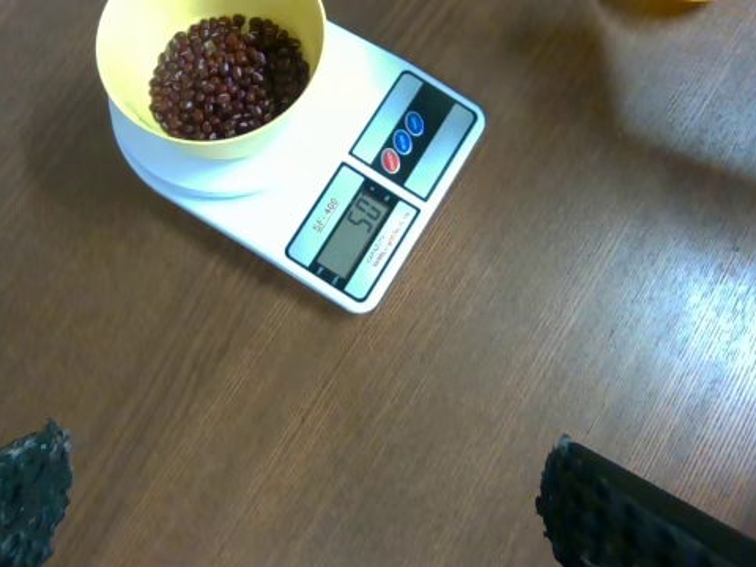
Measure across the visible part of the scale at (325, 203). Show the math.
Real span ≈ 15.1 cm
Edge pixels: (226, 234), (349, 34)
Span in pixels = sqrt((349 - 226)^2 + (234 - 34)^2) = 235 px
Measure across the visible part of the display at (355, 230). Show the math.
Real span ≈ 5.1 cm
Edge pixels: (331, 269), (375, 198)
Span in pixels = sqrt((375 - 331)^2 + (269 - 198)^2) = 84 px
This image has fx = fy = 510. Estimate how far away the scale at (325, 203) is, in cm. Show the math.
Distance = focal length * real span / span in pixels = 510 * 15.1 / 235 = 32.8 cm
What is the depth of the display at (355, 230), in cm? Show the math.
Distance = focal length * real span / span in pixels = 510 * 5.1 / 84 = 31.0 cm
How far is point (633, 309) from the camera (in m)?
0.305
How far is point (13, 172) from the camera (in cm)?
34.5
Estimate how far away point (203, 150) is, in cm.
25.6
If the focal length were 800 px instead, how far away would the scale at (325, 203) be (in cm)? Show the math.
Distance = focal length * real span / span in pixels = 800 * 15.1 / 235 = 51.4 cm
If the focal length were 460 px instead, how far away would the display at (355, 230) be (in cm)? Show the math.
Distance = focal length * real span / span in pixels = 460 * 5.1 / 84 = 27.9 cm
